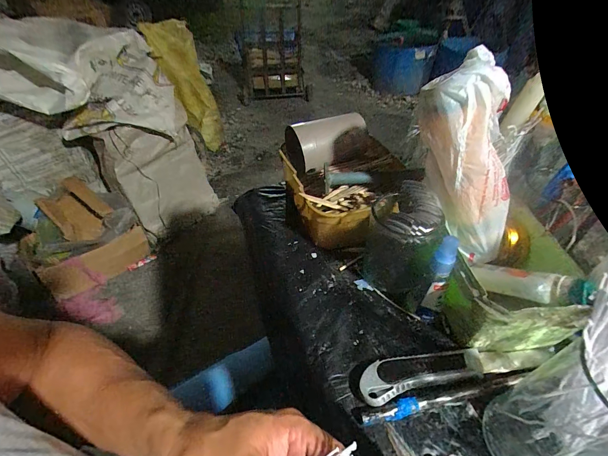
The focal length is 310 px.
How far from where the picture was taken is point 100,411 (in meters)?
0.277

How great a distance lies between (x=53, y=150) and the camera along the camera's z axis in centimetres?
155.7

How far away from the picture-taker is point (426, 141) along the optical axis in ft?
1.058

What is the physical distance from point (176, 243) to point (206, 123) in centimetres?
130.2

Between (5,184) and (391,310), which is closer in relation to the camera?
(391,310)

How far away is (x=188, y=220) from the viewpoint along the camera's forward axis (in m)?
1.598

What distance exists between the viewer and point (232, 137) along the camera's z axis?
260.8cm

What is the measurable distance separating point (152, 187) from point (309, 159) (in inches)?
49.98

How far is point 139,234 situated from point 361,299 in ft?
4.486

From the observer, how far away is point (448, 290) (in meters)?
0.320

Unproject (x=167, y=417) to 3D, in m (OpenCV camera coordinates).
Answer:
(-0.107, 0.149, 0.245)

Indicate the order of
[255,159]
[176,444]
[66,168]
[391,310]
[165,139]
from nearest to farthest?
1. [176,444]
2. [391,310]
3. [165,139]
4. [66,168]
5. [255,159]

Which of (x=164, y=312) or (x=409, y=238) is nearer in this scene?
(x=409, y=238)

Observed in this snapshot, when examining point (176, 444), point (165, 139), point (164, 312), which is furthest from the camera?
point (165, 139)

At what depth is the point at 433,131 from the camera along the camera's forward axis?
30.9cm

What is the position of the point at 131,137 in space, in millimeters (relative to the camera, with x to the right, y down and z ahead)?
(-748, -394, 1350)

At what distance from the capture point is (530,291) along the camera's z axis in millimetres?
280

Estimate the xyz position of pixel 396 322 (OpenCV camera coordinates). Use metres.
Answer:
(0.101, 0.102, 0.338)

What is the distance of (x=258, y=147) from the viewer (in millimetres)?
2527

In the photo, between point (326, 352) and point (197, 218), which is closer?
point (326, 352)

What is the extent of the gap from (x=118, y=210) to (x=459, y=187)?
136.7 centimetres

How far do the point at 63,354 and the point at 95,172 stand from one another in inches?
63.23

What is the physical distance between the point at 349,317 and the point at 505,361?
0.152 m
